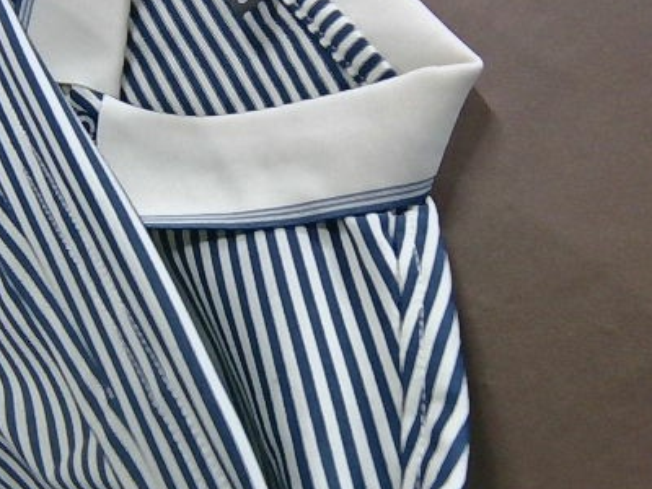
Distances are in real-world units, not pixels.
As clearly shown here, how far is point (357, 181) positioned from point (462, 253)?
4.1cm

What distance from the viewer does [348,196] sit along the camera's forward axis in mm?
215

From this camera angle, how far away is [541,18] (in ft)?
0.761

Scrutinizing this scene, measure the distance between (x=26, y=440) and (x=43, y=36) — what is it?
13.0cm

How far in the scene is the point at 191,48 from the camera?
24.2cm

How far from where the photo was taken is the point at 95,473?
8.24 inches

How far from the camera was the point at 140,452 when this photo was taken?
188mm

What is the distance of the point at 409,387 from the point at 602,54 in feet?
0.374

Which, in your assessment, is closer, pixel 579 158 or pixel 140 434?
pixel 140 434

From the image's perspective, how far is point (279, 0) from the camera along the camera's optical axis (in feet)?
0.768

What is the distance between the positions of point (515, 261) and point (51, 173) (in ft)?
0.454

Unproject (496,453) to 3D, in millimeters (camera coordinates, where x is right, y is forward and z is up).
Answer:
(49, 223, -61)

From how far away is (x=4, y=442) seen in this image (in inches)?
9.15

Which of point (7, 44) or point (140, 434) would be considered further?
point (7, 44)

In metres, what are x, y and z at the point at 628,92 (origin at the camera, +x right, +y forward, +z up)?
(0.087, 0.224, 0.044)

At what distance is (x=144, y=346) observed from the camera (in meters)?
0.192

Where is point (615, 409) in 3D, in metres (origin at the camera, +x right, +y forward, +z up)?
(0.081, 0.216, -0.046)

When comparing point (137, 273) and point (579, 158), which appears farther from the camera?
point (579, 158)

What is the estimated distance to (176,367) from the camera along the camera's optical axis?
0.188m

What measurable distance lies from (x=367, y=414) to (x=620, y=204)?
0.095 meters

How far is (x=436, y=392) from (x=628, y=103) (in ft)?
0.335
